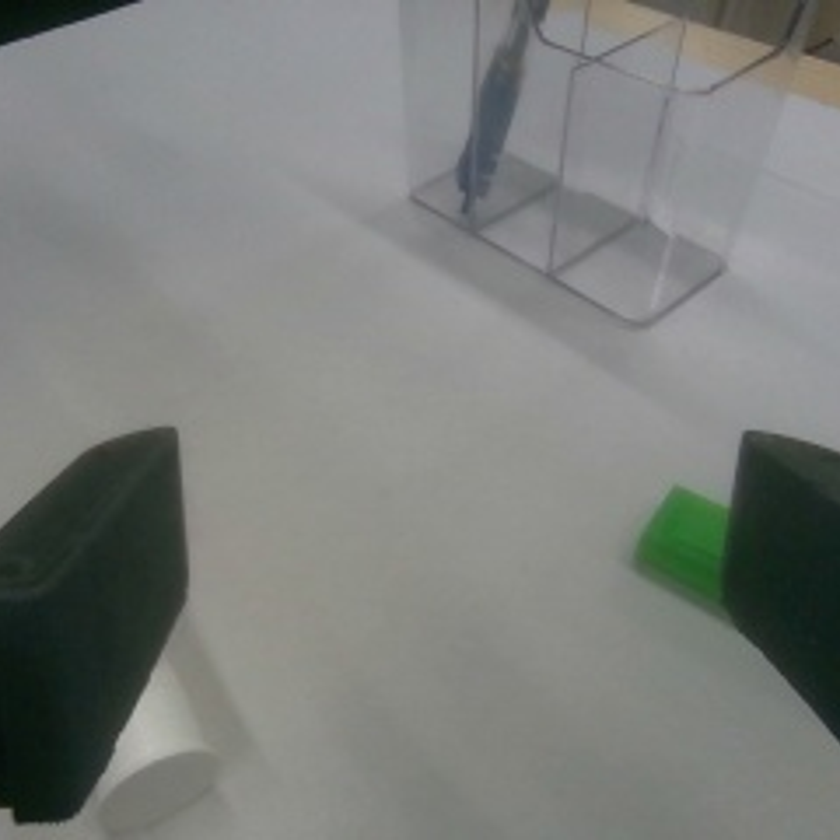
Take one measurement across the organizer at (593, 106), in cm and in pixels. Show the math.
Real span ≈ 13.2 cm
Opposite edges: (411, 162), (761, 162)
Span in pixels = 761 − 411 = 350 px
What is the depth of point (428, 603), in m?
0.20
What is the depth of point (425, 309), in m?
0.28
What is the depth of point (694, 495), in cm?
20.8
